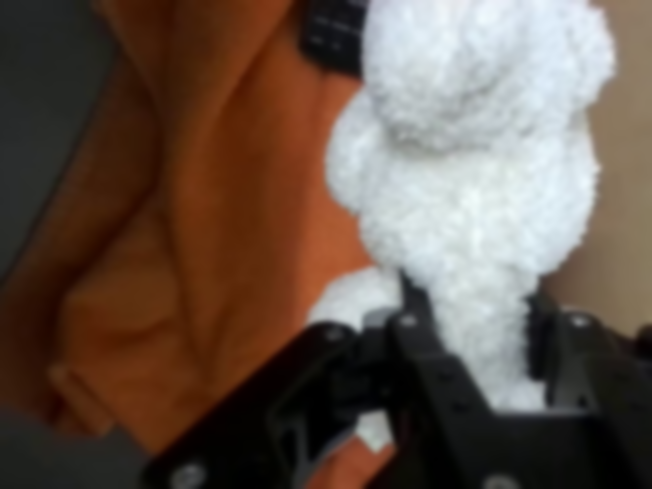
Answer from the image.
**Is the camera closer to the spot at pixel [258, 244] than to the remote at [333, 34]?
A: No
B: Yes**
A

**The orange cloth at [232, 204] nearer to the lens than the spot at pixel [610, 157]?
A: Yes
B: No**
B

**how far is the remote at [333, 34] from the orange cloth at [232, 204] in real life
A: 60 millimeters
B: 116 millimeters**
B

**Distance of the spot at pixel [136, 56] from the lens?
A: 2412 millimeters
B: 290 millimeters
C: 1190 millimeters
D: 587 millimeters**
B

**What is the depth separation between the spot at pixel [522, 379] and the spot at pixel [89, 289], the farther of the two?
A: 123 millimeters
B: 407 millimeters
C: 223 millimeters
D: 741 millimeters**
C

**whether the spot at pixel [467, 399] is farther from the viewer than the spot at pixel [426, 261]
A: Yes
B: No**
B

